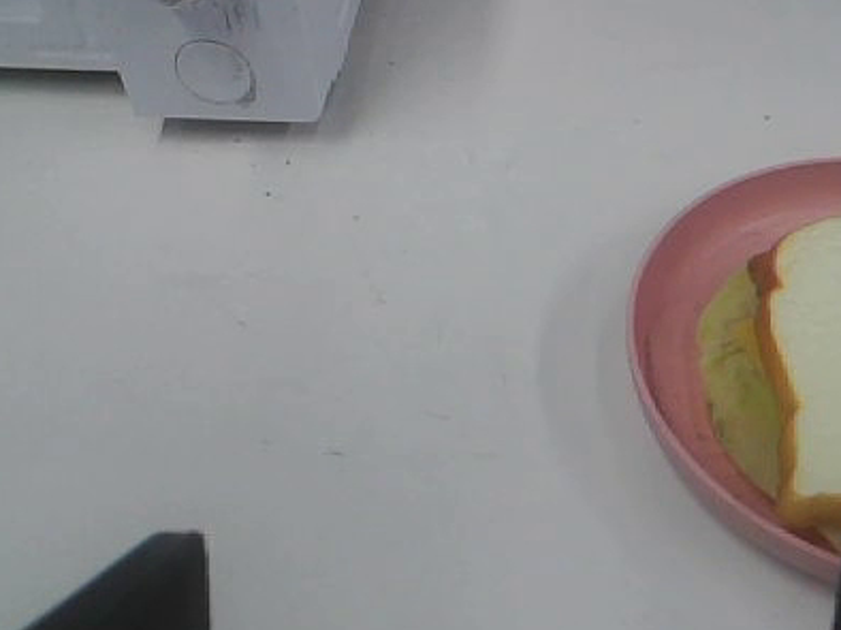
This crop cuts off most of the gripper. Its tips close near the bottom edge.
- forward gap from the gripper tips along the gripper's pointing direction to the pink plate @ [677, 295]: 32 cm
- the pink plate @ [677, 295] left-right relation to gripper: right
